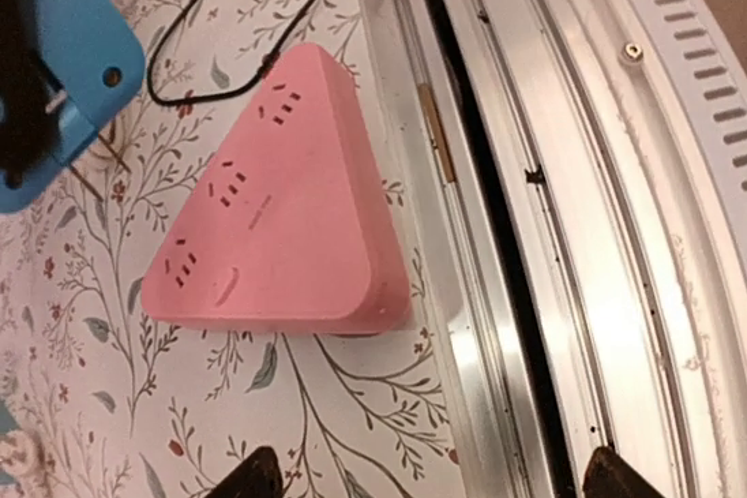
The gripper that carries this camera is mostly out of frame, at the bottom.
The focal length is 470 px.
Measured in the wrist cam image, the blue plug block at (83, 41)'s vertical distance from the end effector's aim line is 3.7 inches up.
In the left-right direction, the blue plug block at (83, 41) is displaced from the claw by 3.7 inches to the left.
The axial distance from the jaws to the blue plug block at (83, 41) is 1.7 inches.
